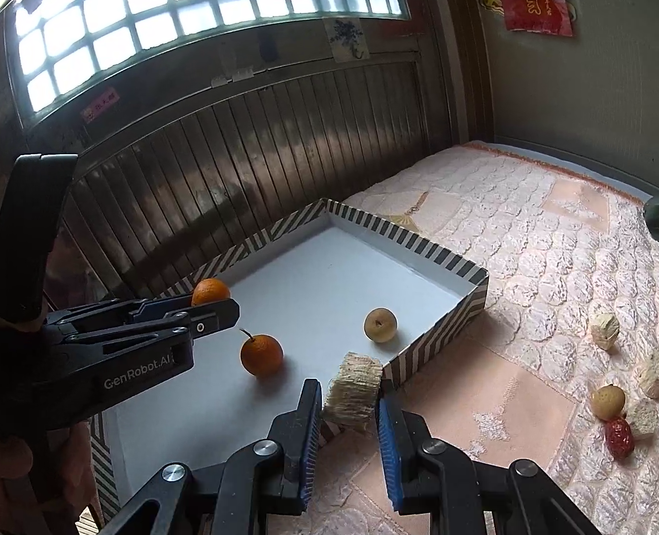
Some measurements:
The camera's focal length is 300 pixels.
camera range to point 248,489:
6 cm
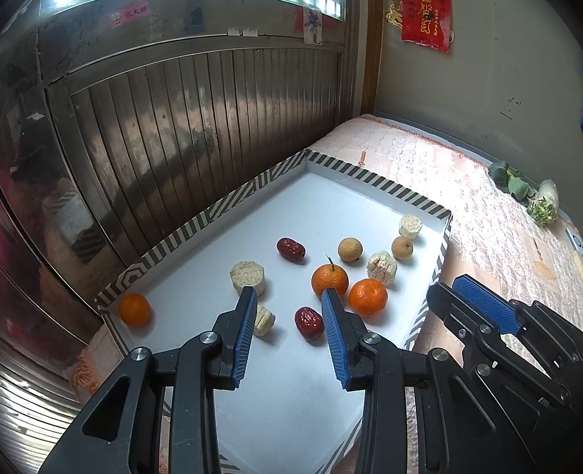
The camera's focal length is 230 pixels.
camera range to point 93,213:
17 cm
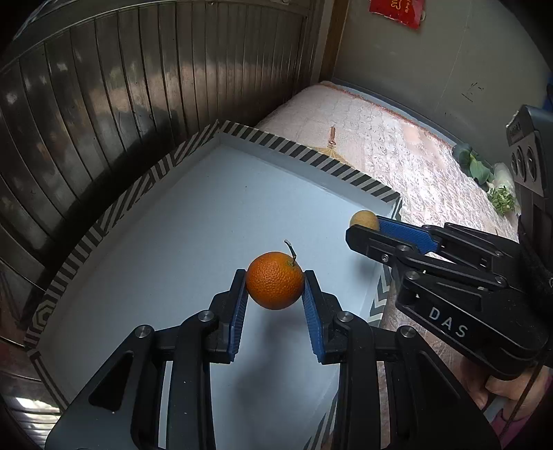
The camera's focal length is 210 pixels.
camera range to point 266,162:
24 cm
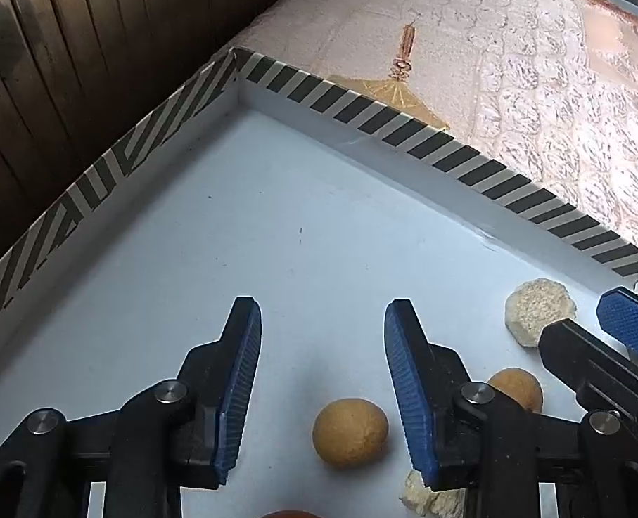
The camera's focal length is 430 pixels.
camera range to point 202,443:
7 cm
